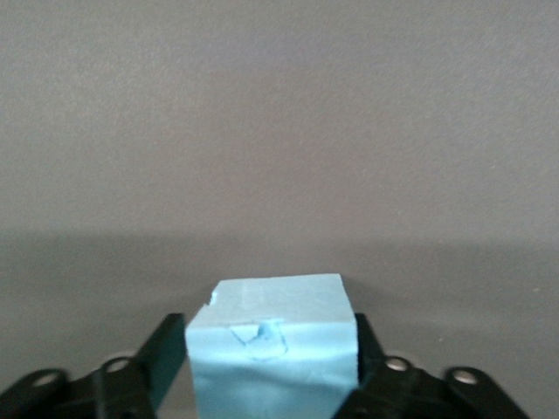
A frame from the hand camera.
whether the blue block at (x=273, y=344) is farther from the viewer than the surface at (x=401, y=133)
Nope
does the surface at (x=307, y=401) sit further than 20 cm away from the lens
Nope
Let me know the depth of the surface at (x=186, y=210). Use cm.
Roughly 17.1 cm
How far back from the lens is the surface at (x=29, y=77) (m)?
Roughly 0.165 m
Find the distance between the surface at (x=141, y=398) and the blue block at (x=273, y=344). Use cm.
Roughly 4.5 cm
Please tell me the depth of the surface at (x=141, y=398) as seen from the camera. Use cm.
Roughly 9.0 cm
